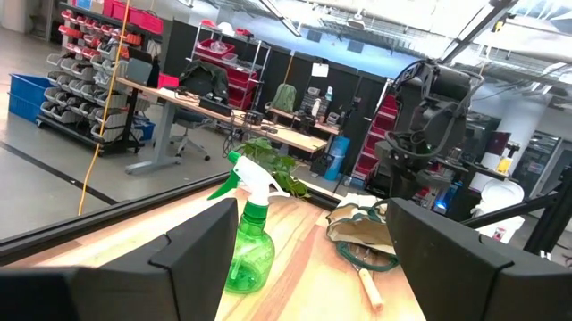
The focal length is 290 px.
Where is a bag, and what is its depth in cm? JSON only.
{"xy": [284, 97], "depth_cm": 399.4}
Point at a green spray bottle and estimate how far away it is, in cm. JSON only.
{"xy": [253, 258], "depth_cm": 36.8}
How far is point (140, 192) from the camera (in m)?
2.370
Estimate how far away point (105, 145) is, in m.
2.793
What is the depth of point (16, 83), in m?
3.006
